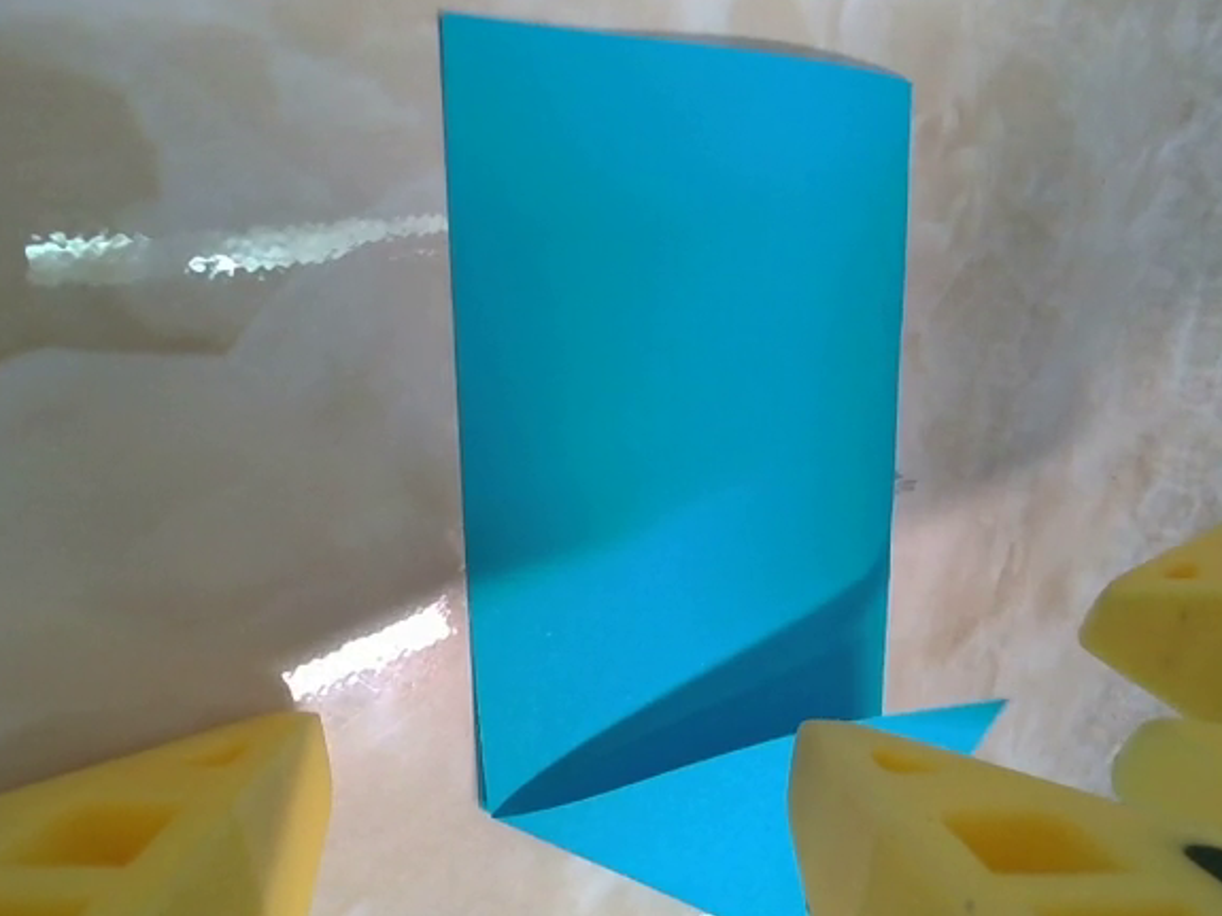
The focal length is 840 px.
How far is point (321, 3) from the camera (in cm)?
8.0
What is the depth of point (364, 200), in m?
0.087
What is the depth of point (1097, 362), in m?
0.233
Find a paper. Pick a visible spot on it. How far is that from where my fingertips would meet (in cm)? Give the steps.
Where the fingertips would meet: pixel (561, 756), depth ≈ 9.4 cm
Paper: pixel (679, 211), depth ≈ 11.5 cm
Ahead = object depth − fingertip depth = 11.5 − 9.4 = 2.1 cm
Right of the fingertips ≈ 1.6 cm
Down from the fingertips ≈ -6.7 cm
Total distance = √(ahead² + right² + down²) = √(2.1² + 1.6² + (-6.7)²) = 7.2 cm
